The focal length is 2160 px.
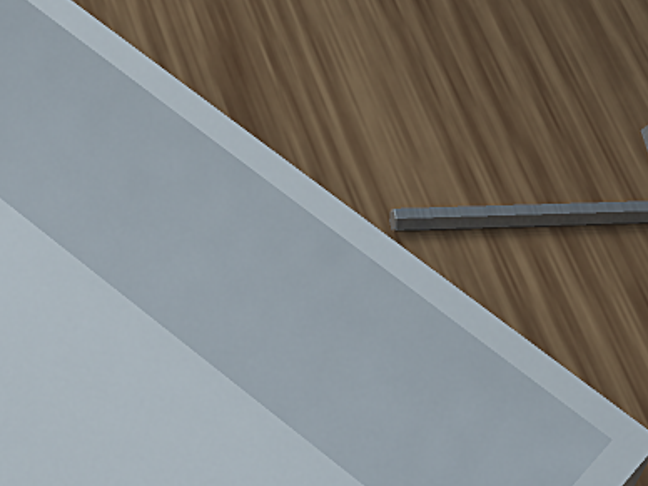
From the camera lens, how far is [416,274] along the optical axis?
1.452 feet

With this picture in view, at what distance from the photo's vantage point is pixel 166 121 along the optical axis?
0.46 m

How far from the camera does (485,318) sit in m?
0.44

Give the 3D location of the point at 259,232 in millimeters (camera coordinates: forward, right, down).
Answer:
(463, -14, -2)

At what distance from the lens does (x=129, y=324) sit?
509mm

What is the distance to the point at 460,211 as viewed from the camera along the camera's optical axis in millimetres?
545

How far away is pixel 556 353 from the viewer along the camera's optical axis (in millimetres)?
531

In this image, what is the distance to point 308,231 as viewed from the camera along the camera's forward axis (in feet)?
1.48

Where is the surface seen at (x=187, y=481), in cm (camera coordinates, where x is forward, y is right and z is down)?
(48.7, -3.1, 5.4)

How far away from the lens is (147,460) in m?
0.49

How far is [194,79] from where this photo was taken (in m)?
0.56
